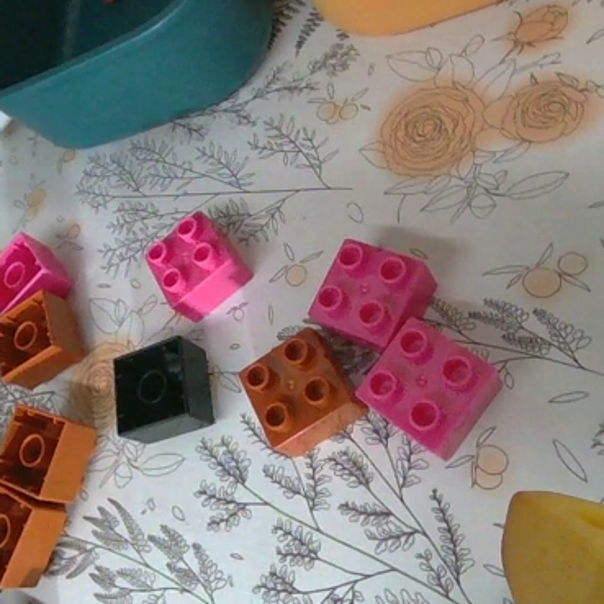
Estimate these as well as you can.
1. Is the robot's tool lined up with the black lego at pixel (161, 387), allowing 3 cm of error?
No
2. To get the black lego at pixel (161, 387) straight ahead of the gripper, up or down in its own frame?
down
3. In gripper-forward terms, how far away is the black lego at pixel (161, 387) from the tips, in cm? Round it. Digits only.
13
